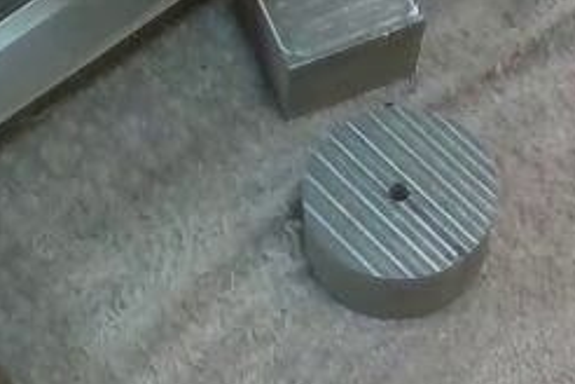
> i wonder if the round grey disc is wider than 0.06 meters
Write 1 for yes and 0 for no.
0
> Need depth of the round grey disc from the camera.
0.368 meters
